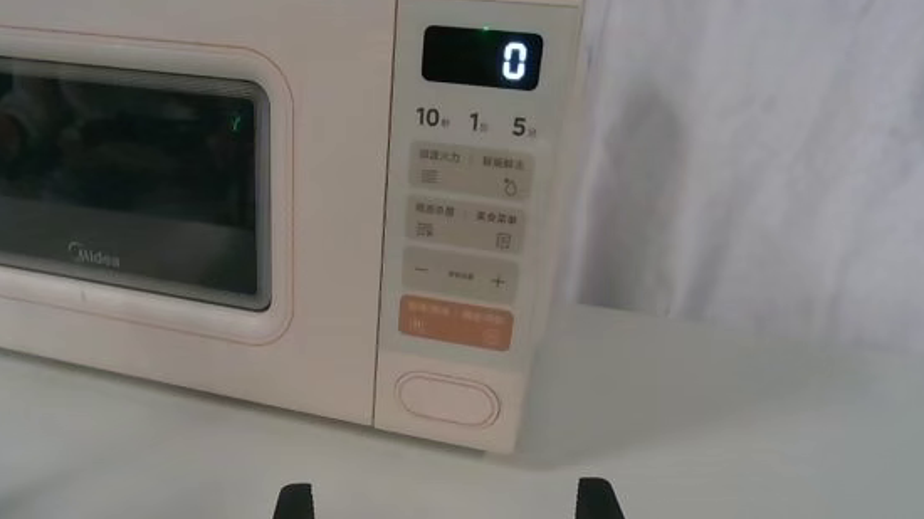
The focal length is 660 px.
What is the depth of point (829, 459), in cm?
40.8
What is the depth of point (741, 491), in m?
0.37
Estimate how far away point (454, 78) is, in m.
0.30
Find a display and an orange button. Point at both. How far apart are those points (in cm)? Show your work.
Display: at (479, 57), depth ≈ 29.0 cm
Orange button: at (476, 326), depth ≈ 33.7 cm
Difference in the image plane ≈ 12.1 cm
Depth difference = 33.7 − 29.0 = 4.7 cm
Distance = √(difference in the image plane² + depth difference²) = √(12.1² + 4.7²) = 13.0 cm
